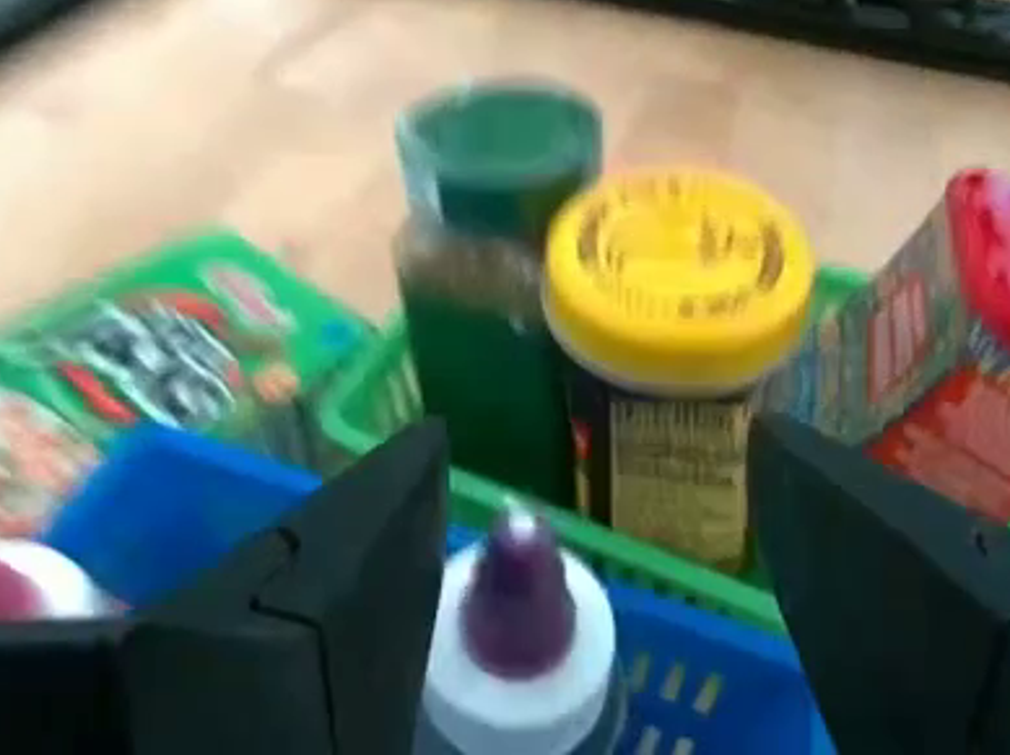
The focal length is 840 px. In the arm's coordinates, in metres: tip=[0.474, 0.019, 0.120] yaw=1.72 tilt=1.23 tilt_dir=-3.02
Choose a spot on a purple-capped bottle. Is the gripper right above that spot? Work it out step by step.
Purple-capped bottle: at (515, 611)
Going straight down, the gripper lands: below the image
Gap right in the image ~ -0.010 m
Gap up in the image ~ -0.019 m (measured in the arm's xy plane; from this camera angle, the point appears above the landing spot)
Image right, in the arm's axes = (cos(yaw), sin(yaw)) = (cos(1.72), sin(1.72)) = (-0.149, 0.989)
Image up, in the arm's axes = (-sin(yaw), cos(yaw)) = (-0.989, -0.149)
Move = gap right * image right + gap up * image up = -0.010 * (-0.149, 0.989) + (-0.019) * (-0.989, -0.149) = (0.020, -0.007) m
New position = tip + move = (0.474, 0.019) + (0.020, -0.007) = (0.494, 0.012) m
Distance to move = sqrt(0.020**2 + (-0.007)**2) = 0.021 m
Lined up (within 0.02 m)? 0.021 >= 0.02, so no
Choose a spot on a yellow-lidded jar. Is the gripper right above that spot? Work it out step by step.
Yellow-lidded jar: at (678, 351)
Going straight down, the gripper lands: below the image
Gap right in the image ~ 0.016 m
Gap up in the image ~ 0.029 m
Image right, in the arm's axes = (cos(yaw), sin(yaw)) = (cos(1.72), sin(1.72)) = (-0.149, 0.989)
Image up, in the arm's axes = (-sin(yaw), cos(yaw)) = (-0.989, -0.149)
Move = gap right * image right + gap up * image up = 0.016 * (-0.149, 0.989) + 0.029 * (-0.989, -0.149) = (-0.031, 0.012) m
New position = tip + move = (0.474, 0.019) + (-0.031, 0.012) = (0.443, 0.031) m
Distance to move = sqrt((-0.031)**2 + 0.012**2) = 0.033 m
Lined up (within 0.02 m)? 0.033 >= 0.02, so no
